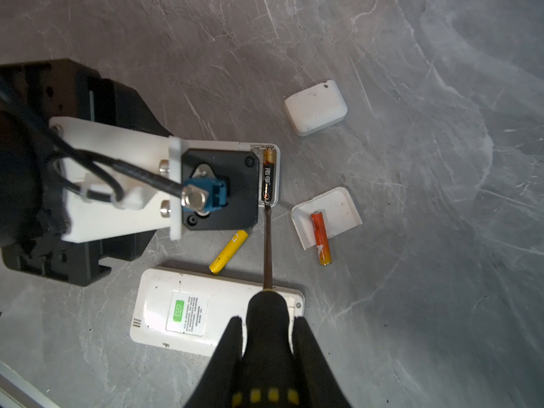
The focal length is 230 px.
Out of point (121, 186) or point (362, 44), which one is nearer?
point (121, 186)

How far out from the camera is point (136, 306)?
18.6cm

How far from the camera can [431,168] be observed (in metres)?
0.218

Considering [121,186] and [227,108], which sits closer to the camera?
[121,186]

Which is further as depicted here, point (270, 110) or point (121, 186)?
point (270, 110)

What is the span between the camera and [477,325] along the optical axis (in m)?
0.197

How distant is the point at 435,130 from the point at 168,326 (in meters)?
0.291

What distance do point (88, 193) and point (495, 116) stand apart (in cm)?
32.8

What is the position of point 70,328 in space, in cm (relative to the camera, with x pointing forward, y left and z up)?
(20.2, 17.9, -10.3)

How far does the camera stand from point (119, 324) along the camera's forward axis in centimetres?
20.1

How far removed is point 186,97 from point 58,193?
169 mm

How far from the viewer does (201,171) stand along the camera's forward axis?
9.0 cm

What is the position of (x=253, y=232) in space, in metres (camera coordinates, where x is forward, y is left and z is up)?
(0.211, 0.017, -0.025)

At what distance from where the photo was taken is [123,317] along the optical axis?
0.202 m

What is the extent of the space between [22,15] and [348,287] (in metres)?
0.451

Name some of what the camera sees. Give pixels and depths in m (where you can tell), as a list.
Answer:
- screwdriver (269, 243)
- cover (340, 208): 0.208 m
- counter (444, 177): 0.216 m

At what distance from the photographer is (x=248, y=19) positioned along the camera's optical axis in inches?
9.70

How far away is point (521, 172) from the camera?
0.709 ft
